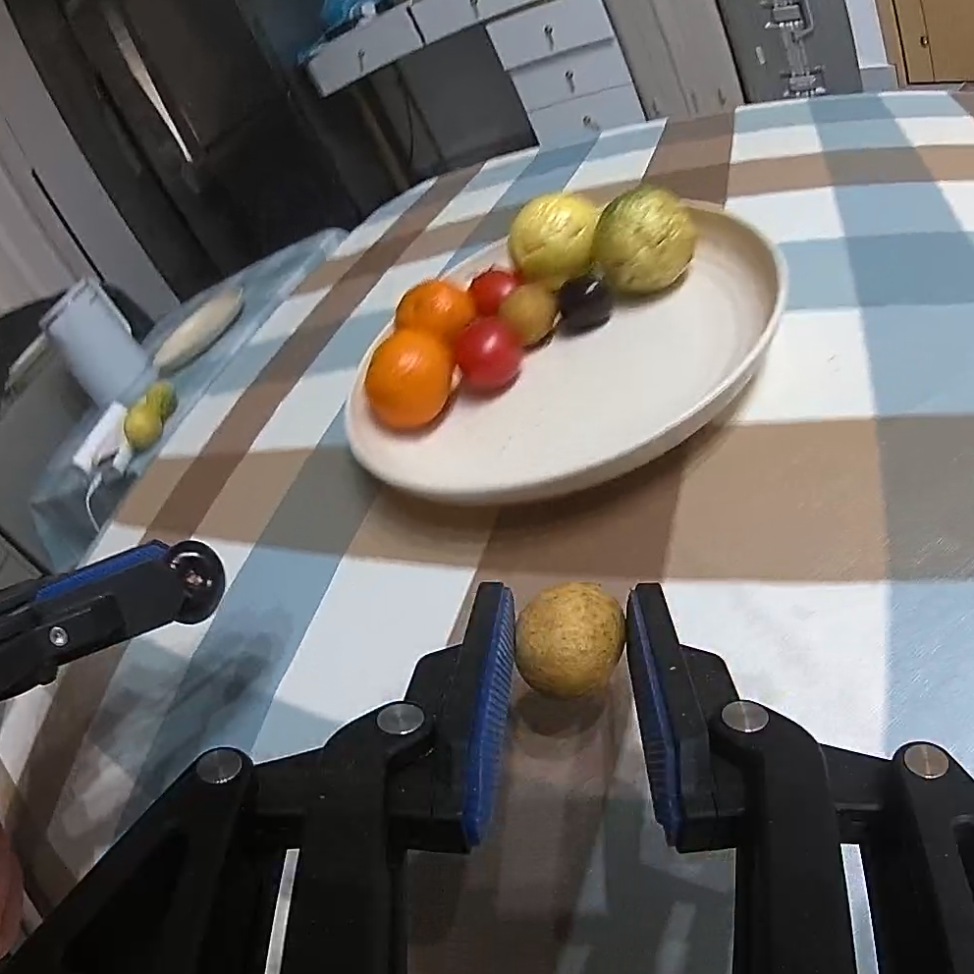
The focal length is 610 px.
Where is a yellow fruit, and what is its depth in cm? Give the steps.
Pixel: (574, 626)
Edges: (569, 582), (569, 698)
Size in pixels = 698 - 582 = 116 px
Real size ≈ 2.3 cm
Distance from the camera = focal length * real size / size in pixels = 610 * 2.3 / 116 = 12.1 cm
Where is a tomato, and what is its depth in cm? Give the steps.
Pixel: (487, 348)
Edges: (475, 320), (503, 387)
Size in pixels = sqrt((503 - 475)^2 + (387 - 320)^2) = 73 px
Real size ≈ 2.9 cm
Distance from the camera = focal length * real size / size in pixels = 610 * 2.9 / 73 = 24.2 cm
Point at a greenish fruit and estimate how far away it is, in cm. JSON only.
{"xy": [645, 237], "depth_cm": 22.4}
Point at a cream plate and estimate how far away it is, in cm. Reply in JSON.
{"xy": [192, 339], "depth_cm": 74.4}
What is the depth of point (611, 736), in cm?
13.1
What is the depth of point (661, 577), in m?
0.16
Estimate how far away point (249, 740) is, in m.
0.16
